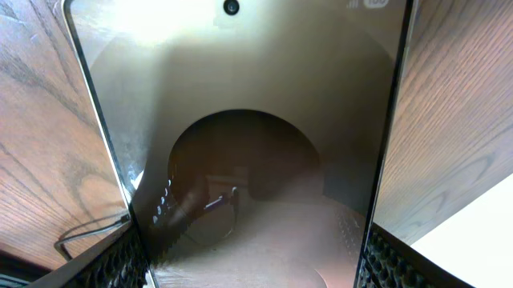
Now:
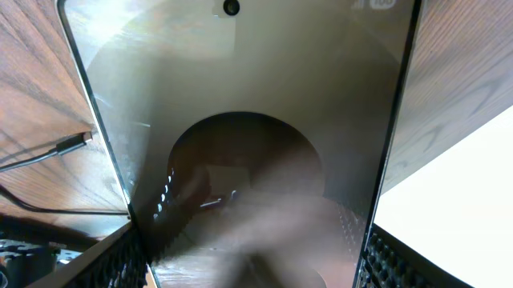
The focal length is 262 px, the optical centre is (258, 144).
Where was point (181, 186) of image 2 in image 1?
moved
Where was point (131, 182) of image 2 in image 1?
moved
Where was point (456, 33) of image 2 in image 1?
[443, 128]
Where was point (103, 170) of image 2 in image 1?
hidden
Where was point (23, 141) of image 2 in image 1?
[96, 214]
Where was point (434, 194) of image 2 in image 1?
[452, 254]
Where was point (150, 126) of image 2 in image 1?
moved
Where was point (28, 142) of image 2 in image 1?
[99, 215]
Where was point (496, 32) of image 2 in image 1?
[476, 126]
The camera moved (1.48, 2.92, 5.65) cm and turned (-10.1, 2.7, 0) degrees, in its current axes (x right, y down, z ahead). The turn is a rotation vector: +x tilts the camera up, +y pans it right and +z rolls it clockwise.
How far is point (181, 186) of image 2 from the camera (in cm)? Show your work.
Match in image 1: it moved, so can't triangulate
Depth ~ 8.2 cm
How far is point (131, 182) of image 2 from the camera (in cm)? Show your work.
Match in image 1: it moved, so can't triangulate
Depth ~ 8.0 cm
